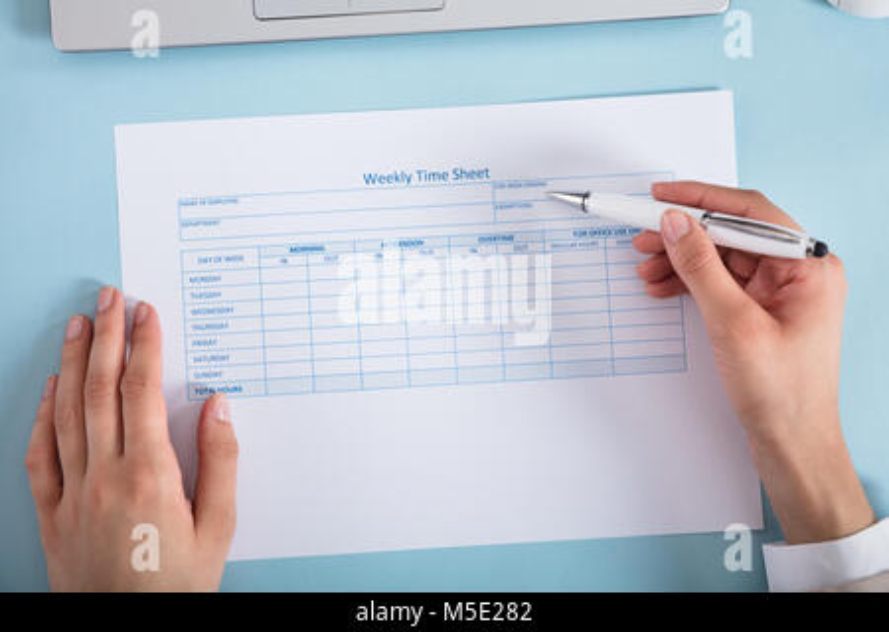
Q: Grasp planning: width of the white paper form?
A: ~11.8 in
Q: How long is it, the silver pen at 708,220?
A: ~4.9 in
Q: If you measured the pen clip with a tape, what would you get along its longest side?
A: ~1.9 in
Q: From the silver pen at 708,220, how far is the pen clip at 753,228?
A: ~0.8 in
